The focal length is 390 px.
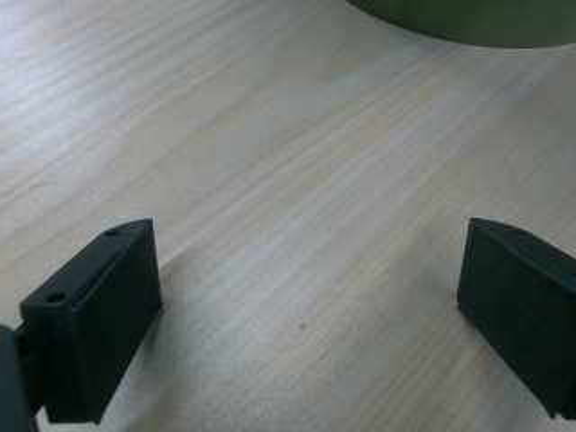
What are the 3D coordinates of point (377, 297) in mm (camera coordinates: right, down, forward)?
(24, 22, 104)

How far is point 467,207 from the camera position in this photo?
0.119 meters

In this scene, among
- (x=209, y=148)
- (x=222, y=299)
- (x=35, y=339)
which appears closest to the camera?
(x=35, y=339)

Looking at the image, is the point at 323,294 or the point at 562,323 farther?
the point at 323,294

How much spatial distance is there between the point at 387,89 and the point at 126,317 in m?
0.116

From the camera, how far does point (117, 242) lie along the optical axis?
0.252ft

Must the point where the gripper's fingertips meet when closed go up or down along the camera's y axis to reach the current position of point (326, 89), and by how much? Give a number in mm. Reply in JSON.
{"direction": "up", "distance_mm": 54}

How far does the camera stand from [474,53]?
0.153m

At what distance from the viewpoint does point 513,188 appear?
12.3 cm

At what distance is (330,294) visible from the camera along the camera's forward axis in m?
0.105

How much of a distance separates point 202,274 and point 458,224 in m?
0.075

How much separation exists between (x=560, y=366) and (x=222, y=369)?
69 mm

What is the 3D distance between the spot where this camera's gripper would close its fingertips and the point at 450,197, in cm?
4.5

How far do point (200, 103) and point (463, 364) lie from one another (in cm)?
11.3

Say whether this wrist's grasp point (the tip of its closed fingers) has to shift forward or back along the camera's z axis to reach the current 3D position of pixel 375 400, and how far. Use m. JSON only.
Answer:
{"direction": "back", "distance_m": 0.021}

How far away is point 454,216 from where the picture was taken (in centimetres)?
11.7

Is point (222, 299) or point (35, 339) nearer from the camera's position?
point (35, 339)

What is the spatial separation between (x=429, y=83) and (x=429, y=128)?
2.2 centimetres

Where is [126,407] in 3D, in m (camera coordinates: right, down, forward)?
(-0.038, 0.045, 0.090)

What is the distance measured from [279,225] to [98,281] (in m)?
0.058

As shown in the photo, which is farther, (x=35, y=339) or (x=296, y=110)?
(x=296, y=110)

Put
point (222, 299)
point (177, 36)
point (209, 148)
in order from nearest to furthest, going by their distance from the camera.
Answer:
point (222, 299), point (209, 148), point (177, 36)

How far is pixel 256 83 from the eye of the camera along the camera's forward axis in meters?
0.142

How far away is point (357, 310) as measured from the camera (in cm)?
10.3

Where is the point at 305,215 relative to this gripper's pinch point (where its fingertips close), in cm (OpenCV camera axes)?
(-0.2, -0.8, 0.2)

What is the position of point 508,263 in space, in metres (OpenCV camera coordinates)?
(0.042, 0.009, 0.076)

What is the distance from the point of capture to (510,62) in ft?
0.496
